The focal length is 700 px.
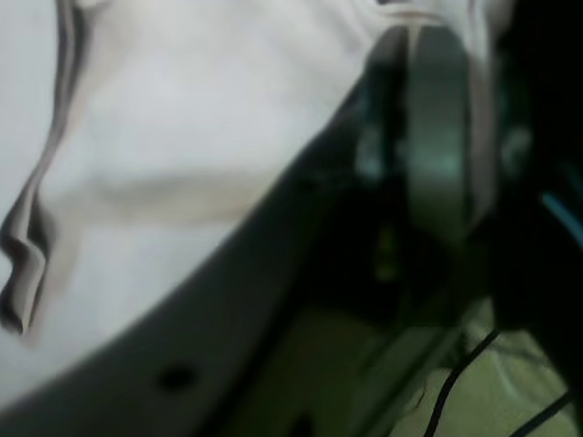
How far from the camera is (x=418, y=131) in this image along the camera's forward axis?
0.090 m

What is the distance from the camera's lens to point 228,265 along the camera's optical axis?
0.077 metres

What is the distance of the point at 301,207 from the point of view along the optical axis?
0.276 feet

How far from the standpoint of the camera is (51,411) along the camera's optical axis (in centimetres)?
6.2

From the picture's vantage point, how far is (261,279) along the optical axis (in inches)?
2.91

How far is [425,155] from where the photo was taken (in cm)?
9.0

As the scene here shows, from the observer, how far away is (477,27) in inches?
3.90

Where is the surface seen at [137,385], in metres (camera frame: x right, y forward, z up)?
(-0.012, 0.063, -0.013)

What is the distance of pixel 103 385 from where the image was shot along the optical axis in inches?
2.50

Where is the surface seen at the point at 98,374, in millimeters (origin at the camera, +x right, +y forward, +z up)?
(-15, 65, -13)

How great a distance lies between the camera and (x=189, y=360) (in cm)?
6.5

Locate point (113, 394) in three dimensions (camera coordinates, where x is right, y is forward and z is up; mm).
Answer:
(-13, 62, -14)
